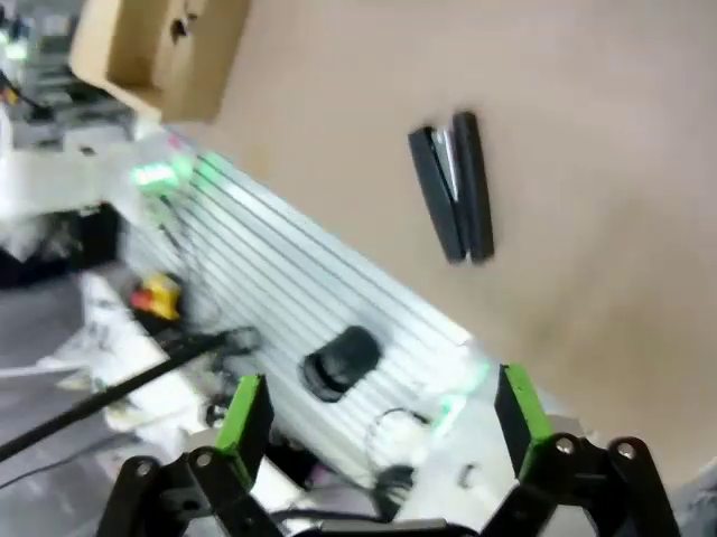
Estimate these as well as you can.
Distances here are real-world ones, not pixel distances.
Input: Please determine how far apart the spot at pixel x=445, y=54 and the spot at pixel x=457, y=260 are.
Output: approx. 17.7 cm
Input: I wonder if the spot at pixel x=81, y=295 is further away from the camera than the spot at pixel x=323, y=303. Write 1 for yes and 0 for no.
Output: 1
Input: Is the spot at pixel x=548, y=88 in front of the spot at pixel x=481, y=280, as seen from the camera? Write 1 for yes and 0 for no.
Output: 1
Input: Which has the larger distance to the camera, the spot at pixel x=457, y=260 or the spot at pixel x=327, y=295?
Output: the spot at pixel x=327, y=295
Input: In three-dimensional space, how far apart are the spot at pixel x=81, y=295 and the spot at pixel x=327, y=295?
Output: approx. 273.8 cm
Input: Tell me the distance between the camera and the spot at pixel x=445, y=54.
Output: approx. 30.4 cm
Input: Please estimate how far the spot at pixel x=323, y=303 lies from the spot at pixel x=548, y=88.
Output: approx. 46.6 cm
